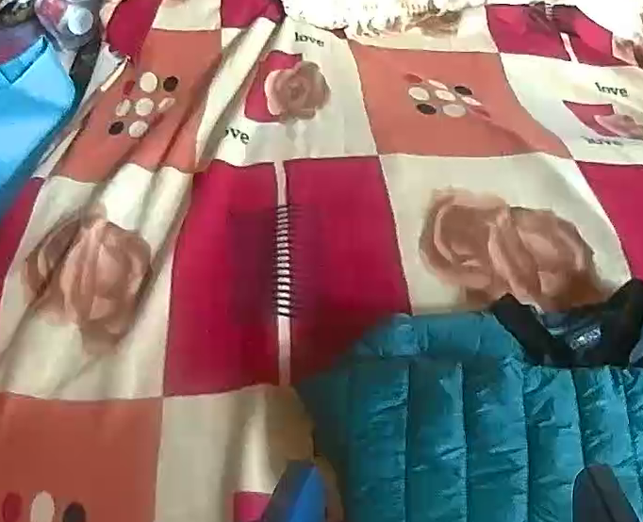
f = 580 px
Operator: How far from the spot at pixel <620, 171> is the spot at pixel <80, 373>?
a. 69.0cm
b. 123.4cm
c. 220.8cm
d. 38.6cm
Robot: a.
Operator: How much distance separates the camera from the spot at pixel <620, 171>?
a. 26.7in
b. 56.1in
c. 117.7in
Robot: a.
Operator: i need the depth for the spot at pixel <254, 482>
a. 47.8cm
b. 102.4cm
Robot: a.
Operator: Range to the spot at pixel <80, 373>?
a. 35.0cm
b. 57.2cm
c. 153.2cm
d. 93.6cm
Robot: b.
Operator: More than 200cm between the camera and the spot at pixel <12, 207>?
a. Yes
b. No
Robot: b.
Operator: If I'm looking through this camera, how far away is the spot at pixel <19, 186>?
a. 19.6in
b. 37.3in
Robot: b.
